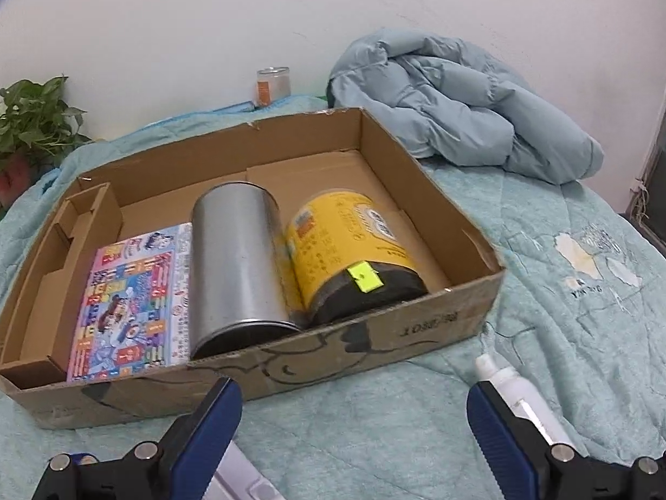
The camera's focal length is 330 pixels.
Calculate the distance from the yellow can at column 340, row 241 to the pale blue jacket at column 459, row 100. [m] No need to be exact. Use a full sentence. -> The straight-line distance between the yellow can at column 340, row 241 and the pale blue jacket at column 459, row 100 is 0.38 m.
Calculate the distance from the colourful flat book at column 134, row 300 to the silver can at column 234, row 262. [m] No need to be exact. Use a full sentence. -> The straight-line distance between the colourful flat book at column 134, row 300 and the silver can at column 234, row 262 is 0.12 m.
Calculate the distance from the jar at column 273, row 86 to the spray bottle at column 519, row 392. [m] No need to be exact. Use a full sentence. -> The straight-line distance between the jar at column 273, row 86 and the spray bottle at column 519, row 392 is 0.79 m.
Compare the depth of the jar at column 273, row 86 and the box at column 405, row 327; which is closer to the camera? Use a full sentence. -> From the camera's viewpoint, the closer of the jar at column 273, row 86 and the box at column 405, row 327 is the box.
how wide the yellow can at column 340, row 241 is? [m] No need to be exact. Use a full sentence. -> Edge to edge, the yellow can at column 340, row 241 spans 0.07 m.
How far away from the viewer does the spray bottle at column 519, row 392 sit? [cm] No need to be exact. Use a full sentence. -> The spray bottle at column 519, row 392 lies at roughly 20 cm from the camera.
